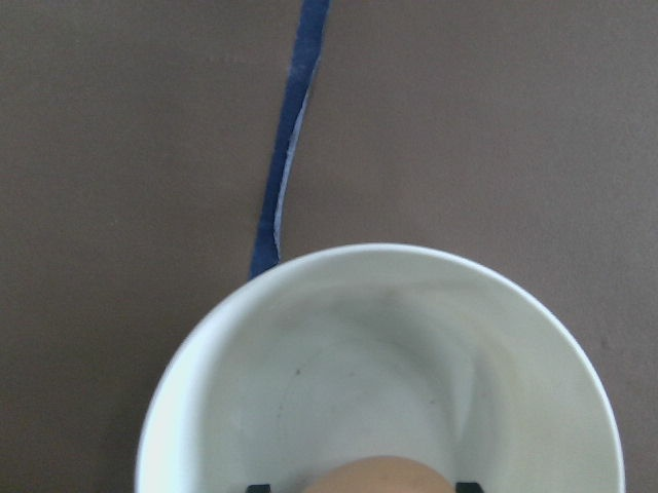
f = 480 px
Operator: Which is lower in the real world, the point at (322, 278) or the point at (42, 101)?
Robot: point at (42, 101)
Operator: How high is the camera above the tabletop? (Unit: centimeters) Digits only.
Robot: 16.9
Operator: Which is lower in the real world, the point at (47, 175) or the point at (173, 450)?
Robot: point at (47, 175)
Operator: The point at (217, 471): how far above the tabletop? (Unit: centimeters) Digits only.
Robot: 1.6
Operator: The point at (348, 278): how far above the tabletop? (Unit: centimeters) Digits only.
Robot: 2.1
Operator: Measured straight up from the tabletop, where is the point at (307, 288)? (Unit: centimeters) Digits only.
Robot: 1.9
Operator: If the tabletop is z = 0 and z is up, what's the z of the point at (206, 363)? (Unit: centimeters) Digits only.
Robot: 2.0
